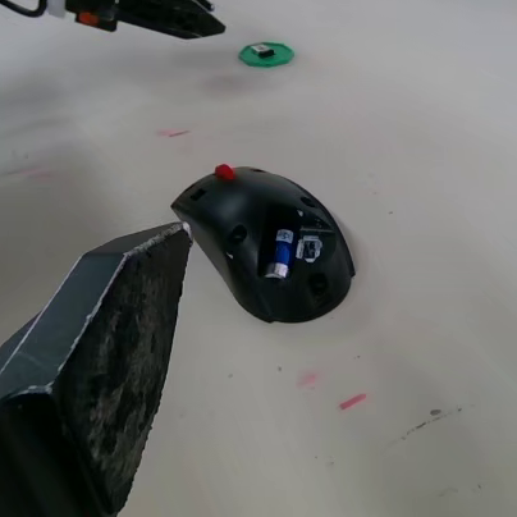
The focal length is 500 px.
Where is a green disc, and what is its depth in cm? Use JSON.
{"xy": [284, 55], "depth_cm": 44.3}
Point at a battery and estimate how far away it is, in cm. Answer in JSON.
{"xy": [279, 268], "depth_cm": 22.1}
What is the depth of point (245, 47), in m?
0.451
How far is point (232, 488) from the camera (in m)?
0.164
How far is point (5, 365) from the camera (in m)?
0.057
